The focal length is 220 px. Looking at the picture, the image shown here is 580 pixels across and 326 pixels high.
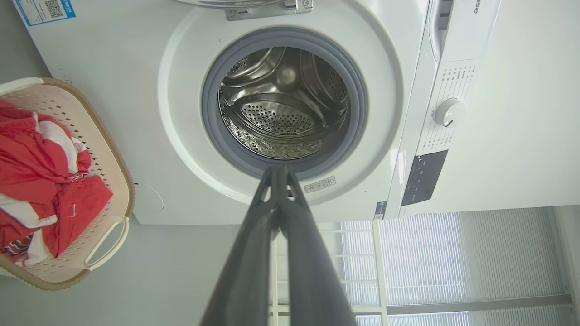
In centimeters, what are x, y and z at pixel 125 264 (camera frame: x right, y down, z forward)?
(-46.7, 30.9, 62.5)

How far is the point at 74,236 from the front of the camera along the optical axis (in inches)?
15.83

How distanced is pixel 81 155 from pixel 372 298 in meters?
2.028

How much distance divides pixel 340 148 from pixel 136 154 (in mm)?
475

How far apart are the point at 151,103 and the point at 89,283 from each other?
464mm

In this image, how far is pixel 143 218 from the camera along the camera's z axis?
25.39 inches

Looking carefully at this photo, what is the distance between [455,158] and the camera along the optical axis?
514mm

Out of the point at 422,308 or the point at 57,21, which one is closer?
the point at 57,21

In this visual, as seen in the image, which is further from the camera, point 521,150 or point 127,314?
point 127,314

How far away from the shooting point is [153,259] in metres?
0.743

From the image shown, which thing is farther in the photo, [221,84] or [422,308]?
[422,308]

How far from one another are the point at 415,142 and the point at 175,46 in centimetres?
51.5

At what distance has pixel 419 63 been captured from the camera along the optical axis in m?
0.383

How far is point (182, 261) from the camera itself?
91.1 centimetres

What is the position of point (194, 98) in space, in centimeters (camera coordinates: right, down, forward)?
(-19.1, -12.1, 45.6)

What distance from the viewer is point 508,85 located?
1.371 ft

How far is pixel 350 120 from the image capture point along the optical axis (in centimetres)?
46.6

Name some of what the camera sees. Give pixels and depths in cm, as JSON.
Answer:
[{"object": "washing machine", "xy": [181, 181], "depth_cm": 55.5}]
